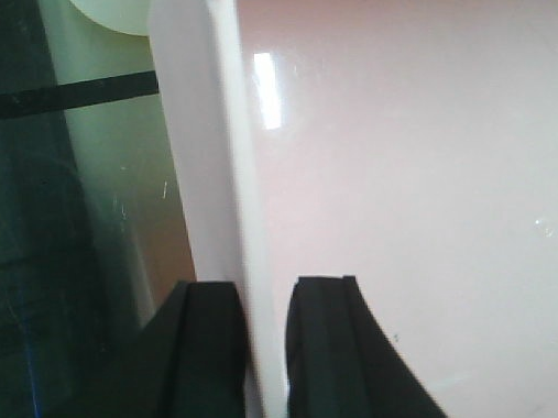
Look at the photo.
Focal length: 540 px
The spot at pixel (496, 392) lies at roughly 224 mm from the camera.
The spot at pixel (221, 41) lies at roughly 90 mm from the camera.
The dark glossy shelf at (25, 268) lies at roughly 274 mm from the camera.
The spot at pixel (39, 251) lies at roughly 277 mm from the camera.
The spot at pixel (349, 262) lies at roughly 205 mm from the camera.
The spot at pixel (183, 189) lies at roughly 174 mm from the camera.
